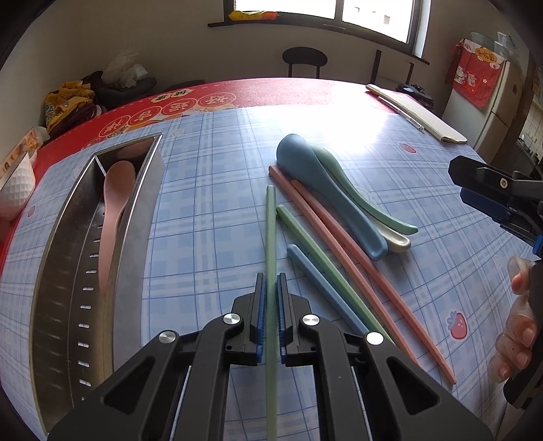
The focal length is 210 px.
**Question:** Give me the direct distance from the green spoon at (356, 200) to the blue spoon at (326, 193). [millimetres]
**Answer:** ~27 mm

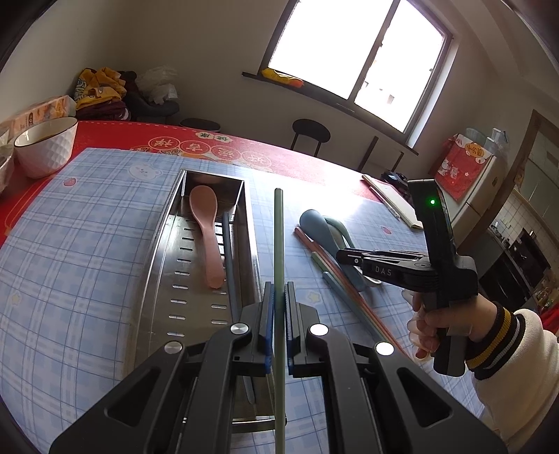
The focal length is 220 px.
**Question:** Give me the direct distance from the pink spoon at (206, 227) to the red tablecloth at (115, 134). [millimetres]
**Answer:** ~403 mm

